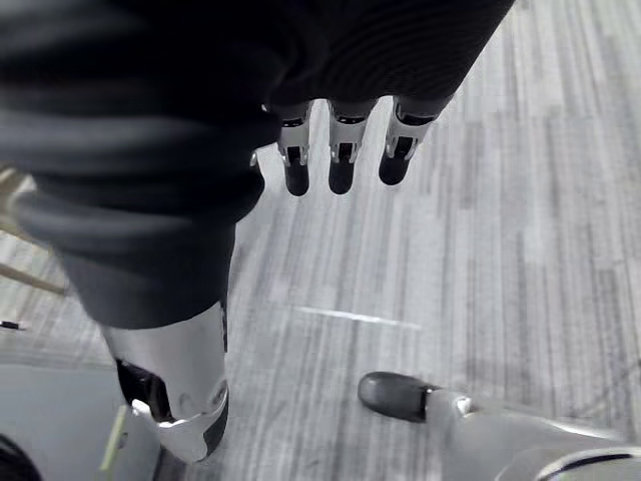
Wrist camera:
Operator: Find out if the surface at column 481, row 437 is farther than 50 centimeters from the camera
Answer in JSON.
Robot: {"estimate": false}
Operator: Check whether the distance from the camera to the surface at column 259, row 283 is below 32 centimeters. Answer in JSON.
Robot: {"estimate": false}
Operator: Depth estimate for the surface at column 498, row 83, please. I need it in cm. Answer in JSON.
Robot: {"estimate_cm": 71.0}
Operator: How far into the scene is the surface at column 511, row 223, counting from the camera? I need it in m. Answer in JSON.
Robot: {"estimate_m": 0.580}
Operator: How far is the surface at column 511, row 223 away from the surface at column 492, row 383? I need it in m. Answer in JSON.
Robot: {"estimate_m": 0.295}
